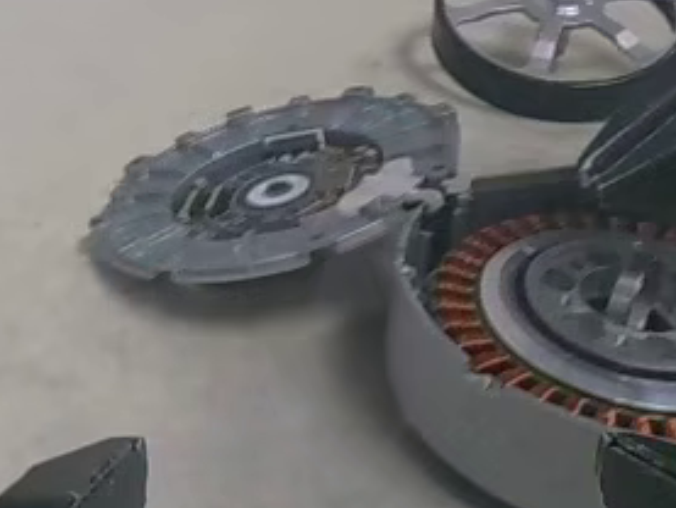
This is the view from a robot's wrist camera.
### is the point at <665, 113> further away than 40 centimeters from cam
No.

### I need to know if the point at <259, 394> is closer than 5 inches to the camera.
No.

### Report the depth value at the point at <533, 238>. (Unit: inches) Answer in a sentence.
The range from the camera to the point at <533, 238> is 8.3 inches.

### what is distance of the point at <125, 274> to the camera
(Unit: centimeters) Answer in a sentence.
Looking through the camera, the point at <125, 274> is about 22.6 centimeters away.

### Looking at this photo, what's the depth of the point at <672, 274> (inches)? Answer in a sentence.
The point at <672, 274> is at a depth of 8.0 inches.

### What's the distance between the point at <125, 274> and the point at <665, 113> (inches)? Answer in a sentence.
Going straight from the point at <125, 274> to the point at <665, 113> covers 4.7 inches.

